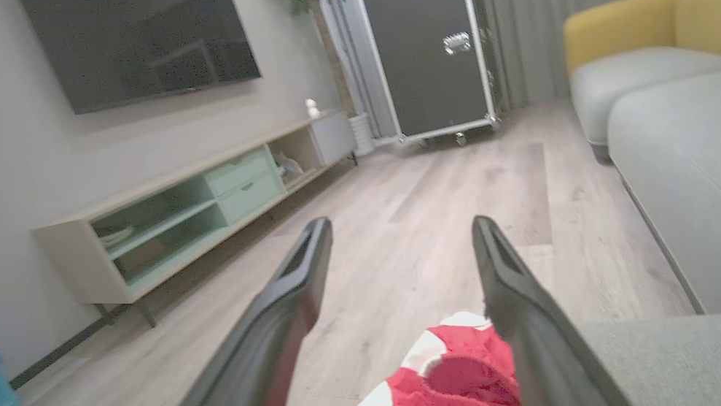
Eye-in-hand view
[request] Give me the range from the camera to pixel (697, 295).
[reply] 0.57 meters.
[request] For pixel (130, 3) and pixel (257, 363), which is farther from the camera?
[reply] Pixel (130, 3).
[request] depth check: pixel (112, 288) beyond pixel (186, 50)? (yes/no)
[reply] No.
[request] How far from the camera would you say pixel (63, 167) is?
[reply] 1.62 meters.
